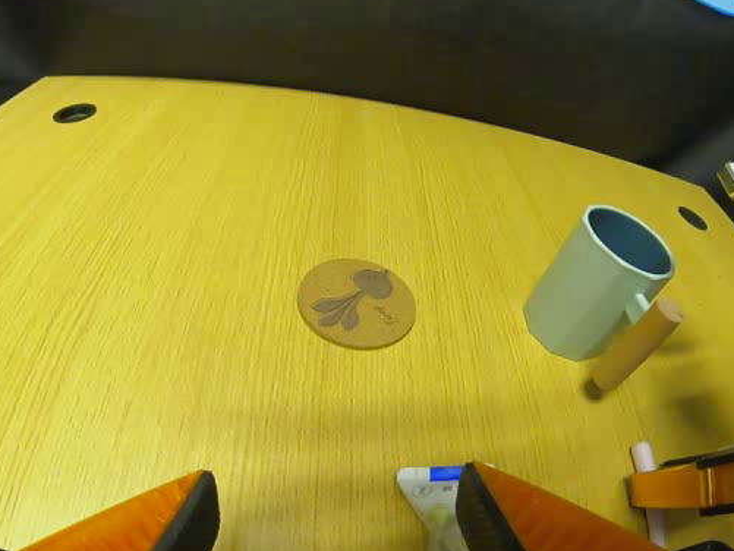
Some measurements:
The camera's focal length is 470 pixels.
1. Looking at the round coaster at <352, 295>, how wide is it? Give it in mm. No need to be exact.
82 mm
